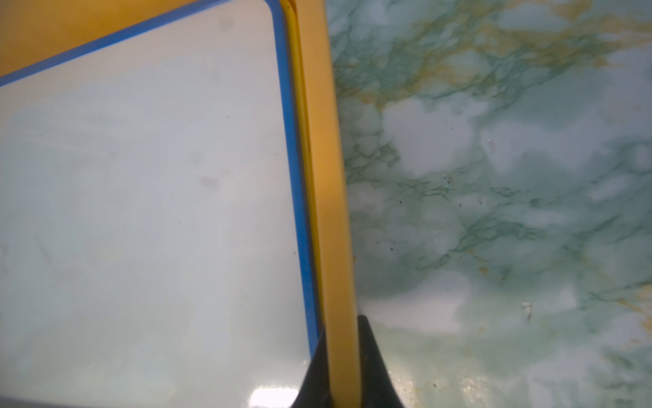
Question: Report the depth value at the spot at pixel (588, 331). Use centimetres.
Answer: approx. 10.8 centimetres

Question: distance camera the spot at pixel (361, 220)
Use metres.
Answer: approx. 0.130 metres

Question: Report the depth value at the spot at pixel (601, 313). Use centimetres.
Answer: approx. 10.7 centimetres

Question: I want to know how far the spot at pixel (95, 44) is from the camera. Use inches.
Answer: approx. 5.5 inches

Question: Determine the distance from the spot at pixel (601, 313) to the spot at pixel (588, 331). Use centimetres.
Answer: approx. 1.0 centimetres

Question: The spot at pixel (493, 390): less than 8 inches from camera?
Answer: yes

